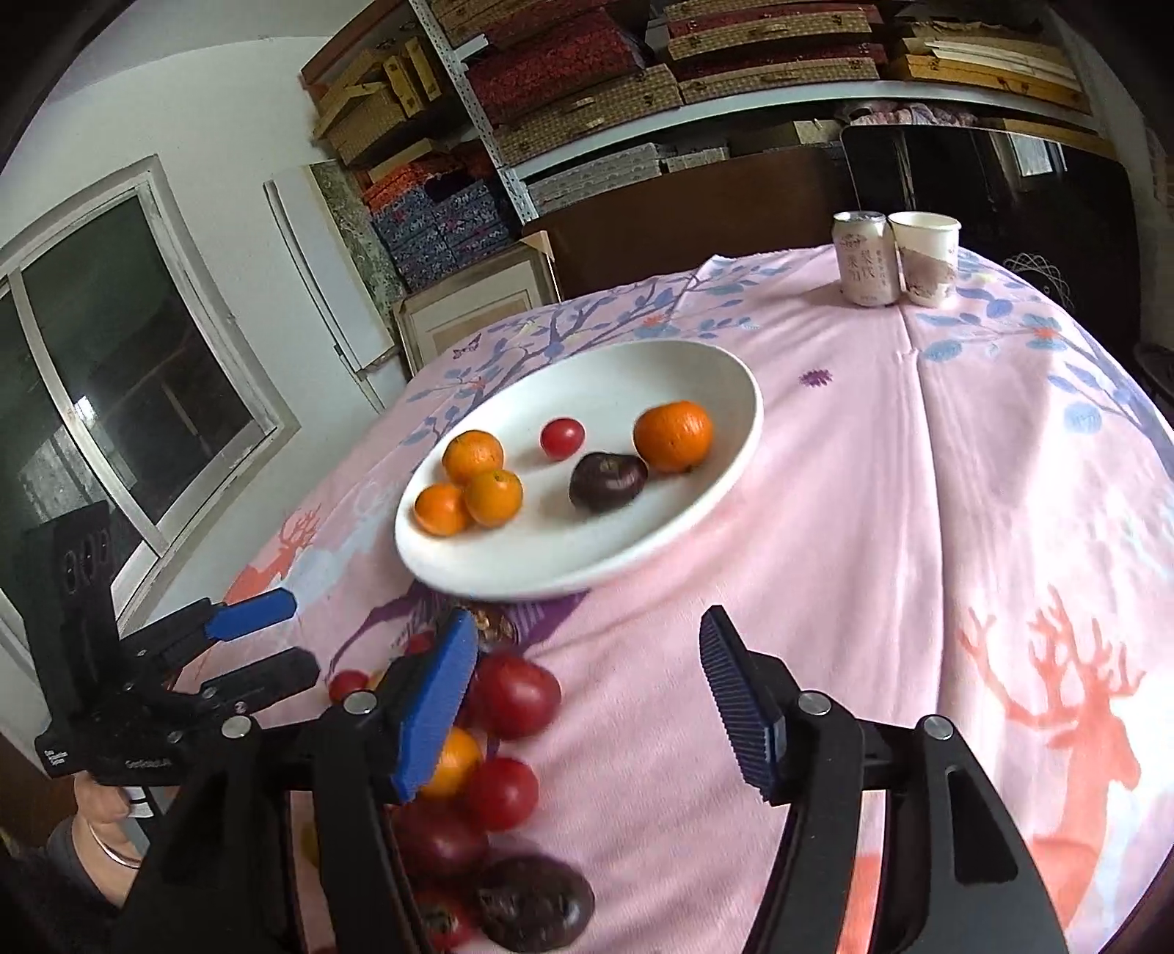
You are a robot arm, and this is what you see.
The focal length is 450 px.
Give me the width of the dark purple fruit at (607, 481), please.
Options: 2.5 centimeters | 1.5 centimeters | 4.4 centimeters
4.4 centimeters

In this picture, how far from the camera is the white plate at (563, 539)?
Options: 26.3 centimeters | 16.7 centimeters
26.3 centimeters

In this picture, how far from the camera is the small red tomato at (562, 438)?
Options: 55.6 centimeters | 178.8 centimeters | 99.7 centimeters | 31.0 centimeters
31.0 centimeters

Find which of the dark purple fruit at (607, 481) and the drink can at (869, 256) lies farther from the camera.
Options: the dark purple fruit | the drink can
the drink can

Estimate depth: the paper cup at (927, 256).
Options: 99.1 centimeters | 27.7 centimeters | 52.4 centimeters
27.7 centimeters

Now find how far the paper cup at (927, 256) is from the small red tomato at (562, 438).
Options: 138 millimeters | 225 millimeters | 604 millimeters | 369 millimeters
369 millimeters

